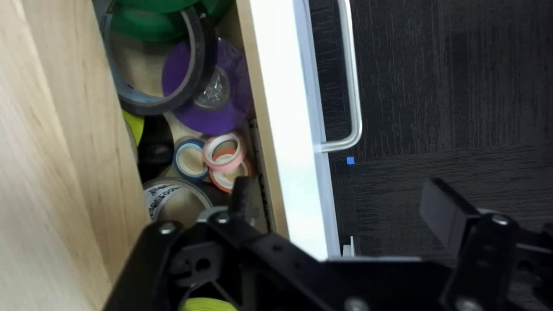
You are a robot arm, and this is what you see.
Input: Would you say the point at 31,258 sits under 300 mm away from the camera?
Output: Yes
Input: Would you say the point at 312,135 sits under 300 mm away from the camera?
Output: Yes
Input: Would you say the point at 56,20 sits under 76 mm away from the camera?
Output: No
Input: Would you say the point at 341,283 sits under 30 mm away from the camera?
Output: No
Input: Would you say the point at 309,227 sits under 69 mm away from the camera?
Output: No
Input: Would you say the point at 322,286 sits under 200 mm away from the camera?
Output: Yes
